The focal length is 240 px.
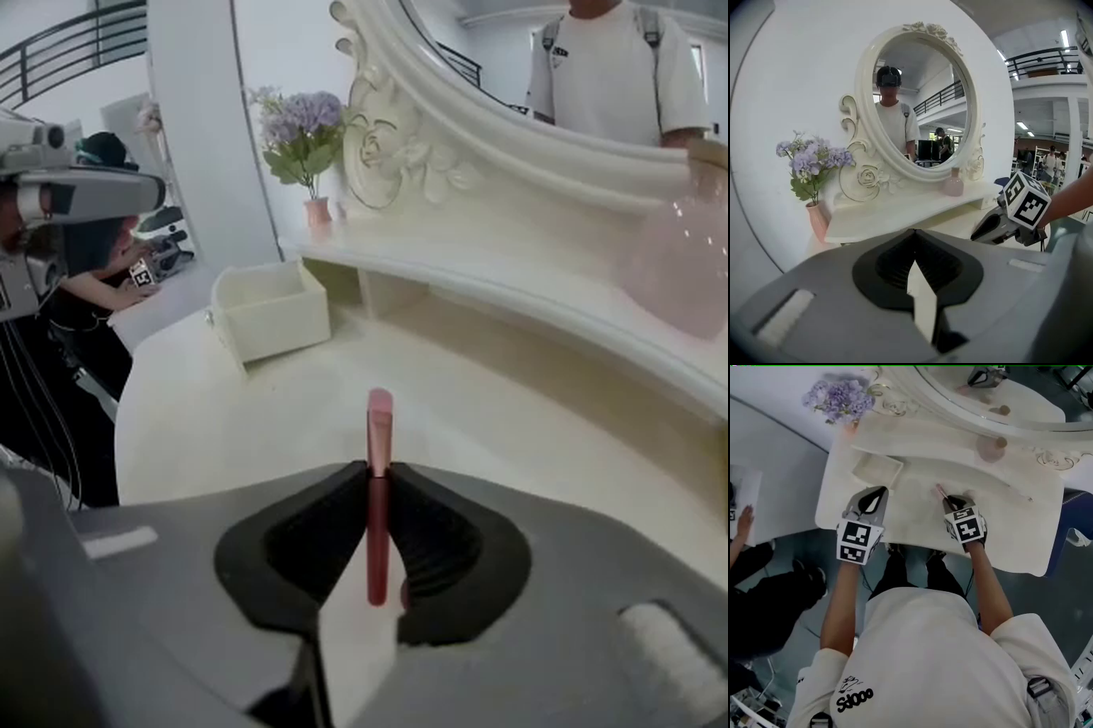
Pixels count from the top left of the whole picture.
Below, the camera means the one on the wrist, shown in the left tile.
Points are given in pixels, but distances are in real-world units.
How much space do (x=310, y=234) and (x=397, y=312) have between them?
0.530 ft

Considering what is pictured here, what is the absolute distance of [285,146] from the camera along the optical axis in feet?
0.87

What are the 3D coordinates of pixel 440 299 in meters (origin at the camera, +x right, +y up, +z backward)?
(0.101, 0.084, -0.298)

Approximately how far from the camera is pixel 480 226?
208 millimetres

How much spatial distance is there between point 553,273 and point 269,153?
0.40m

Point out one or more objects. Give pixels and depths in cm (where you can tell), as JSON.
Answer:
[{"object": "slim tube", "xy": [375, 496]}, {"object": "raised shelf", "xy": [505, 289], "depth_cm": 12.4}, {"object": "round pink bottle", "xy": [684, 257]}, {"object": "small white drawer", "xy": [271, 325], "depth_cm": 23.0}]

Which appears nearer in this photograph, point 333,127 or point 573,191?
point 573,191

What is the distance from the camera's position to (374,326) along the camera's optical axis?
27.7 cm

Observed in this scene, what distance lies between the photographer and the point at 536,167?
5.04 inches

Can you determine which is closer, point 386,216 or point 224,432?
point 224,432

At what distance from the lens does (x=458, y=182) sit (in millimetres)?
197

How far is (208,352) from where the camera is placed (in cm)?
29.3

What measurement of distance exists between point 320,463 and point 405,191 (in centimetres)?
30.3

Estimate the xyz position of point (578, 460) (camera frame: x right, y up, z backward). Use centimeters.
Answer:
(14.7, -6.9, -12.5)

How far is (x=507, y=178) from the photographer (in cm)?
15.8

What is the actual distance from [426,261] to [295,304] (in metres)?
0.13

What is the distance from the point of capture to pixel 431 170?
0.692ft

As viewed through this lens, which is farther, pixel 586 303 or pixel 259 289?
pixel 259 289
